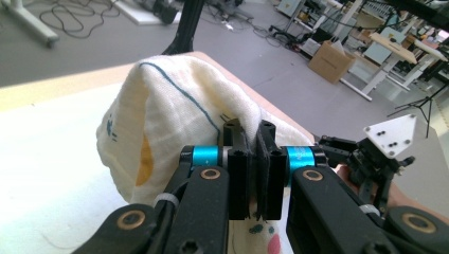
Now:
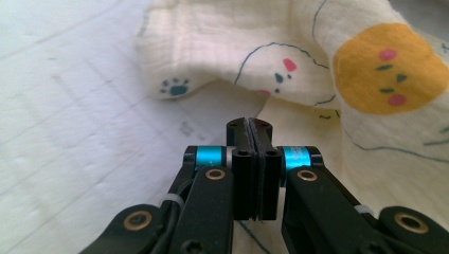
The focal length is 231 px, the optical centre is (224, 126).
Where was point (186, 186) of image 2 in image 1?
on the gripper
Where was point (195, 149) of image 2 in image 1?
on the gripper
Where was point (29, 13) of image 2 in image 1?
[113, 196]
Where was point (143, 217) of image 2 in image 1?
on the gripper
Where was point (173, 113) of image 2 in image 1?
out of view
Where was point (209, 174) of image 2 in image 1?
on the gripper
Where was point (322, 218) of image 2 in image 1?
on the gripper
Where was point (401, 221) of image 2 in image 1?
on the gripper
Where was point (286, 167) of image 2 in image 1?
on the gripper
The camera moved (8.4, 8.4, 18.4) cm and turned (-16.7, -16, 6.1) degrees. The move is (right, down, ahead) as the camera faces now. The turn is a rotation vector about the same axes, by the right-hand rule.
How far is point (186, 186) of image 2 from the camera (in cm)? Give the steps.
In image 1: it moves with the camera, so can't triangulate
Depth ≈ 7.2 cm
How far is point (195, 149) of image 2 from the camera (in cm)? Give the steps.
In image 1: it moves with the camera, so can't triangulate
Depth ≈ 8.5 cm
